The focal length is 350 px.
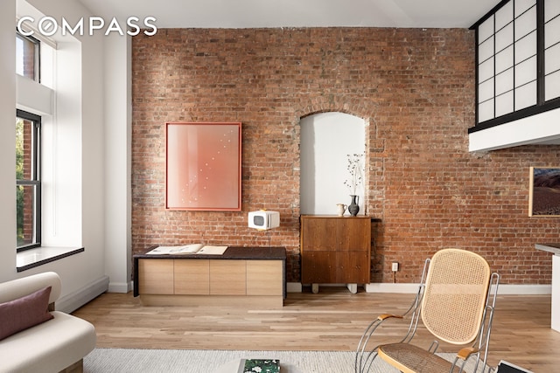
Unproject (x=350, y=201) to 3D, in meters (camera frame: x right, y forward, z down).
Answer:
(1.13, 5.62, 0.24)

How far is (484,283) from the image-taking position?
103 inches

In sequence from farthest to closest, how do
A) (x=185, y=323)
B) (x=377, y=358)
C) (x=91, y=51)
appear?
(x=91, y=51) > (x=185, y=323) > (x=377, y=358)

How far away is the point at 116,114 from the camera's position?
17.5 ft

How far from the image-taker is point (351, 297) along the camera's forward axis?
520 centimetres

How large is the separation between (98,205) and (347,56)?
4.39 meters

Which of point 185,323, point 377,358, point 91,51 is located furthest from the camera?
point 91,51

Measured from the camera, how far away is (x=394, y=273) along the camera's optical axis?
5.43 meters

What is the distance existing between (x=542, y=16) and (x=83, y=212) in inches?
245

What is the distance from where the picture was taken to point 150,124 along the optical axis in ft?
17.9

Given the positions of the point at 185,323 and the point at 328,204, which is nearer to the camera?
the point at 185,323

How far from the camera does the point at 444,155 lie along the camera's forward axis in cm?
540

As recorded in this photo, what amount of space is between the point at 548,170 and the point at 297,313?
172 inches

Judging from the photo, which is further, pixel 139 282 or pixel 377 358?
pixel 139 282

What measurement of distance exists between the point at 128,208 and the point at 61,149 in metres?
1.23

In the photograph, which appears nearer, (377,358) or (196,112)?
(377,358)

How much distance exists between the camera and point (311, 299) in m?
5.09

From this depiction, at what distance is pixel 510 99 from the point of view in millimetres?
4559

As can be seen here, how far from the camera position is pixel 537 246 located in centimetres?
438

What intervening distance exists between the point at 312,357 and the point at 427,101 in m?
4.08

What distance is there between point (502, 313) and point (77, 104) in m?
6.37

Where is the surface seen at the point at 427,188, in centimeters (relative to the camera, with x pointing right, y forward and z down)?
(228, 540, 3)

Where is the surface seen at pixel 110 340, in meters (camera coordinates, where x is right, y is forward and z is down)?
(-1.80, 3.72, 1.64)
